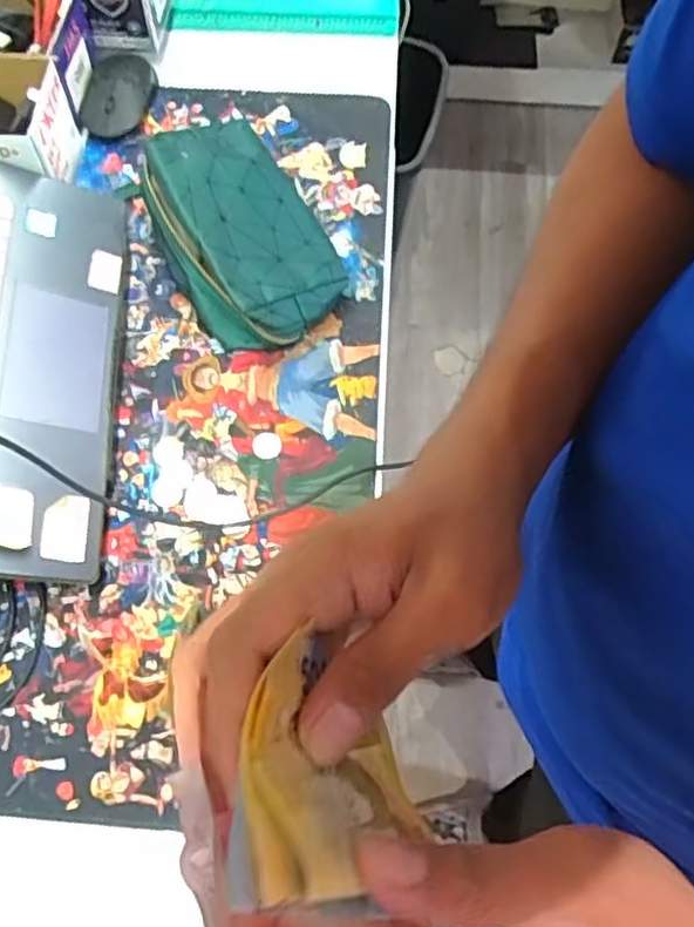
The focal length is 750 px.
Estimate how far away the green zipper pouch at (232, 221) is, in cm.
64.0
